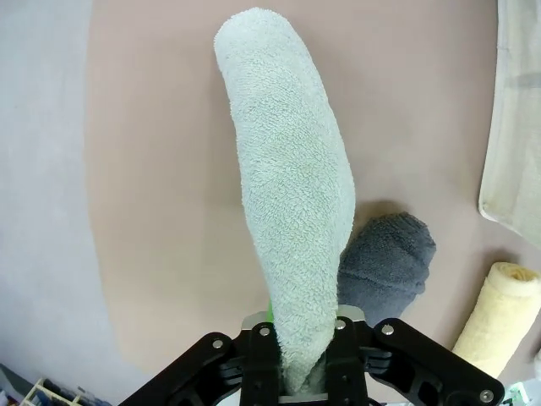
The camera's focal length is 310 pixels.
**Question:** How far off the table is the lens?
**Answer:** It's 27.5 cm up.

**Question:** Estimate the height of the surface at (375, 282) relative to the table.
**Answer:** Its height is 6.7 cm.

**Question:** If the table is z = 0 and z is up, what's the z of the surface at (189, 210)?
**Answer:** It's 0.0 cm up.

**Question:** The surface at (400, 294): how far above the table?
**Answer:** Its height is 7.2 cm.

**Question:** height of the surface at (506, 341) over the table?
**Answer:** It's 7.3 cm up.

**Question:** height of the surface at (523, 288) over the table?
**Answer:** It's 6.8 cm up.

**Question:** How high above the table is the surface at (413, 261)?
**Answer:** It's 6.9 cm up.

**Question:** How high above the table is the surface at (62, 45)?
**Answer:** Its height is 0.0 cm.

